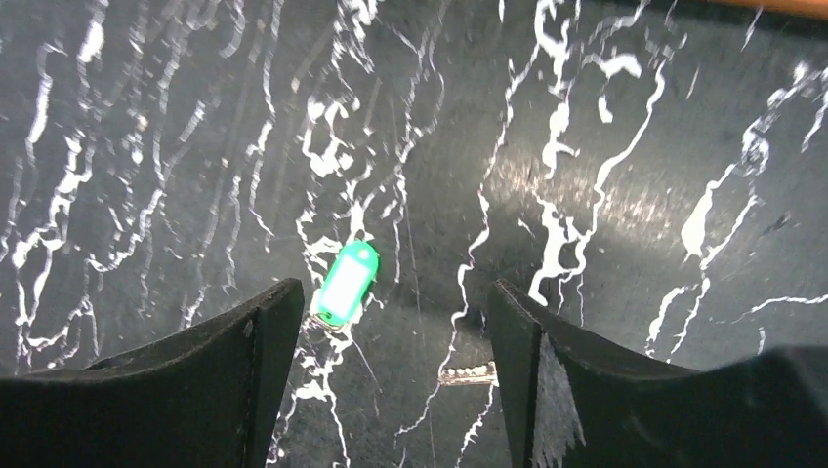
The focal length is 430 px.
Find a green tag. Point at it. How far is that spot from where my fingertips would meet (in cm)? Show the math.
Where the fingertips would meet: pixel (392, 288), depth ≈ 14.9 cm
Green tag: pixel (351, 273), depth ≈ 22.5 cm
Ahead = object depth − fingertip depth = 22.5 − 14.9 = 7.6 cm
Right of the fingertips ≈ -2.5 cm
Down from the fingertips ≈ 0.1 cm
Total distance = √(ahead² + right² + down²) = √(7.6² + (-2.5)² + 0.1²) = 8.0 cm
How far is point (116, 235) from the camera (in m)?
0.278
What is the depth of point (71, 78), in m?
0.284
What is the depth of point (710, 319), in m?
0.181
